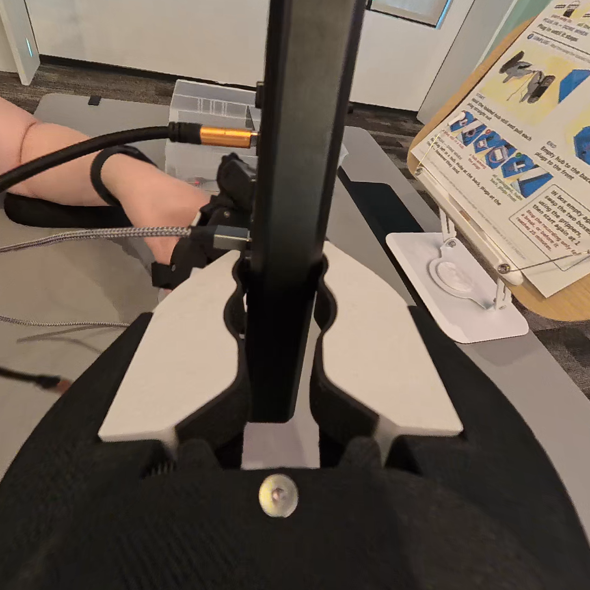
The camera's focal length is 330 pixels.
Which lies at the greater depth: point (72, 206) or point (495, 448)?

Point (72, 206) sits farther back.

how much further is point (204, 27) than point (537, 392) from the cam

About 181.5 centimeters further away.

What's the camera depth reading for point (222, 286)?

About 10.3 centimeters from the camera.

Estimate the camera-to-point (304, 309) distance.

Roughly 11.8 centimeters.

